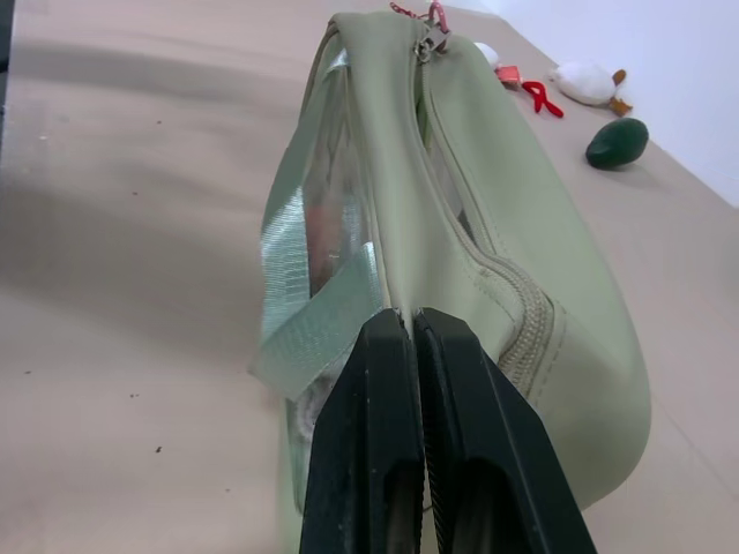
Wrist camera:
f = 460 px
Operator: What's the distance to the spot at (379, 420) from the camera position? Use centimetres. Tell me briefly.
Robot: Close to 6.3 centimetres.
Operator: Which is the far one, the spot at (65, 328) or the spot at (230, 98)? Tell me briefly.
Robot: It would be the spot at (230, 98).
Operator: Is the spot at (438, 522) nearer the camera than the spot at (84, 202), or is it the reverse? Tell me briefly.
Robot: Looks like the spot at (438, 522).
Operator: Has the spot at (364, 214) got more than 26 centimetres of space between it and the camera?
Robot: Nope
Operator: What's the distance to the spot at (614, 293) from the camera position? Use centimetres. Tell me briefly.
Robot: 13.0 centimetres, roughly.
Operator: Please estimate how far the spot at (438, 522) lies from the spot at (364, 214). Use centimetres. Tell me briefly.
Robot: The distance is about 8.0 centimetres.
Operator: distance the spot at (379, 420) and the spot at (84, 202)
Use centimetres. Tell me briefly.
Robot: Somewhere around 29.4 centimetres.
